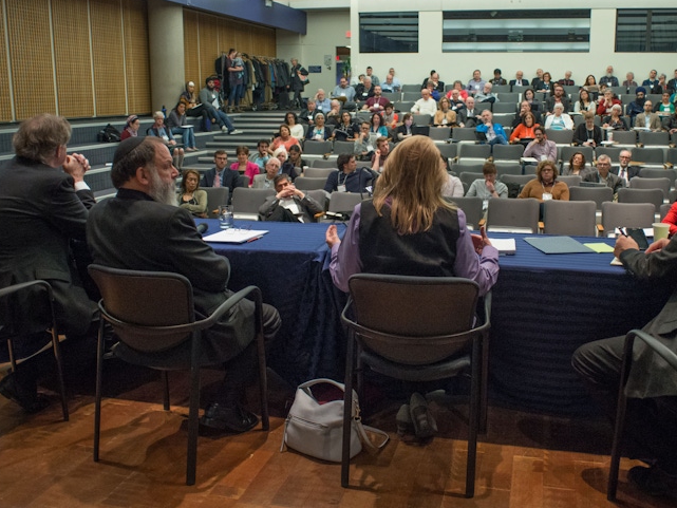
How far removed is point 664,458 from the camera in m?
2.41

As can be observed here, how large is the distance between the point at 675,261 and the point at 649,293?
1.68ft

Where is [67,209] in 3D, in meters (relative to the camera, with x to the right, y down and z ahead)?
(-1.20, -0.20, 3.03)

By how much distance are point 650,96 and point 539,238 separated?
1210 centimetres

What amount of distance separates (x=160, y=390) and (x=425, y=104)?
431 inches

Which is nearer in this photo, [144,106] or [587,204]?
[587,204]

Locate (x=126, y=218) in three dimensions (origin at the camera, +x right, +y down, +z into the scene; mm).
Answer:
(-816, -142, 2620)

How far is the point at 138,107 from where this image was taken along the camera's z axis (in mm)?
12790

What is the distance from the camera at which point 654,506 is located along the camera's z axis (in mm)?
2335

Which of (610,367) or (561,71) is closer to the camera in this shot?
(610,367)

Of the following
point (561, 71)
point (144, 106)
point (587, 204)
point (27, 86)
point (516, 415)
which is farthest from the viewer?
point (561, 71)

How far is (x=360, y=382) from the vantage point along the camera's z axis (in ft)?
9.74

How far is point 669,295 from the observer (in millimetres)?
2599

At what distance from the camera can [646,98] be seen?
1314cm

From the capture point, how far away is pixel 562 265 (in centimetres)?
276

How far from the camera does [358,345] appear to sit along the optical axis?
2560mm

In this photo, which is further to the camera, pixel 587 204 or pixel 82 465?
pixel 587 204

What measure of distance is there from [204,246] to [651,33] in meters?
15.6

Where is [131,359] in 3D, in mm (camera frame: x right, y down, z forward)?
(-816, 417, 2711)

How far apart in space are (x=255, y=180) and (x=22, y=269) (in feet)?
15.5

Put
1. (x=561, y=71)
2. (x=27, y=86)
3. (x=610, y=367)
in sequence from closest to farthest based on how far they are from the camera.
(x=610, y=367) → (x=27, y=86) → (x=561, y=71)

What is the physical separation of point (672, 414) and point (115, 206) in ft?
7.30

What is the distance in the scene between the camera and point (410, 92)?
1545 cm
